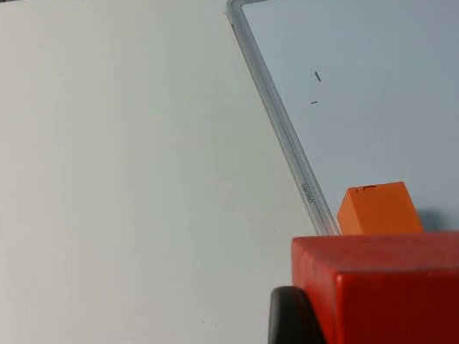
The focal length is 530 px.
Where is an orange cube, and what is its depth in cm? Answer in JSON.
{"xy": [379, 208], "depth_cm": 43.2}
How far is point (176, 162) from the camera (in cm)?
52.3
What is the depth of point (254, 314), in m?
0.439
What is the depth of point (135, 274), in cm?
45.6
